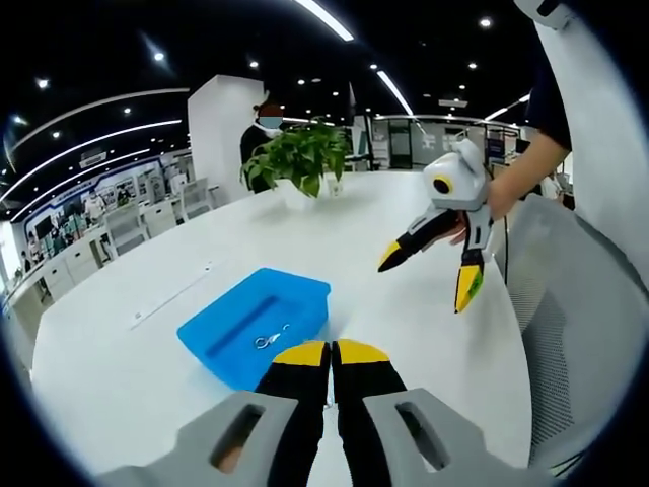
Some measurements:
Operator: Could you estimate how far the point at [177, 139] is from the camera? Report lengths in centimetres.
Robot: The camera is 405.8 centimetres from the point at [177, 139].
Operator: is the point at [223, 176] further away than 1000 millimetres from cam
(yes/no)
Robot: Yes.
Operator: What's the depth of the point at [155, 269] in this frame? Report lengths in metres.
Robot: Maybe 0.448 metres.
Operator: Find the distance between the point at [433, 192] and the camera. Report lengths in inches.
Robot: Approximately 9.7 inches.
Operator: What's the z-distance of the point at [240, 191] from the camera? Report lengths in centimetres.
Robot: Looks like 288.3 centimetres.
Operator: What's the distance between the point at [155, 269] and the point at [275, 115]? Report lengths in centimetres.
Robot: About 152.3 centimetres.
